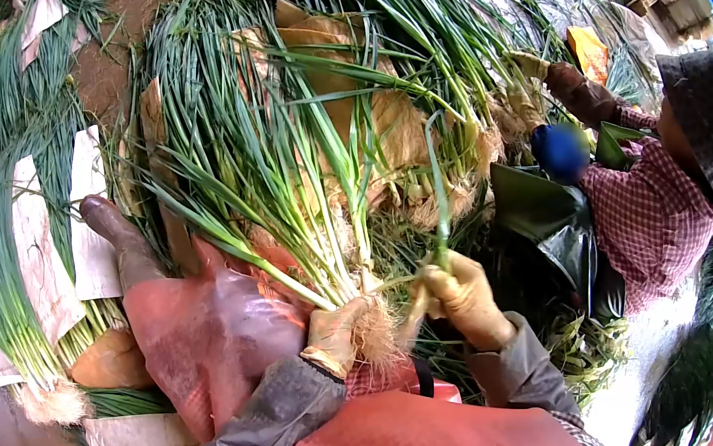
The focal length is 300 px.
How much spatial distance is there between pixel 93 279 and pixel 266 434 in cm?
69.3

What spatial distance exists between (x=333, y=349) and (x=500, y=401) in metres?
0.227

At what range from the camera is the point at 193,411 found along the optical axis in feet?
1.081

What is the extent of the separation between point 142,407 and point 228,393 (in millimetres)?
511

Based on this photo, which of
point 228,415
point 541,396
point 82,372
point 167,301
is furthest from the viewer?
point 82,372

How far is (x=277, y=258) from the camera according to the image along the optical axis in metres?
0.592

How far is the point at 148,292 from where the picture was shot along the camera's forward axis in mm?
422

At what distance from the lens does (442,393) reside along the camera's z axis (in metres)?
0.402

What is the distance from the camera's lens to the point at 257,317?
0.361 metres

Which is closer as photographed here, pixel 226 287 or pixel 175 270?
pixel 226 287

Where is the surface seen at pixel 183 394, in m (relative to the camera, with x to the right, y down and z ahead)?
(-0.246, 0.248, 0.329)

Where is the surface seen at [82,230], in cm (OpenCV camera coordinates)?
(-74.4, 0.6, 56.6)

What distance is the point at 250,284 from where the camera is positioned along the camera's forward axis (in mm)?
387

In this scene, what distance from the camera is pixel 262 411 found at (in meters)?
0.293

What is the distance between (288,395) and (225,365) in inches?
3.76

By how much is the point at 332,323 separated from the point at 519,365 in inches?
9.23

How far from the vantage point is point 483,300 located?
0.294 metres

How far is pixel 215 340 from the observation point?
0.333 m

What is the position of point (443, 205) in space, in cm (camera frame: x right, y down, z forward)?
(10.0, -2.1, 33.7)

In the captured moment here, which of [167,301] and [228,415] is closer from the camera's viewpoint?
[228,415]

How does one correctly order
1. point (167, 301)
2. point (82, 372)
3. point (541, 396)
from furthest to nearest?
point (82, 372)
point (167, 301)
point (541, 396)

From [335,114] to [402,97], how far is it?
152 mm

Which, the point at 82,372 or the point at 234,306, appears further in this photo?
the point at 82,372
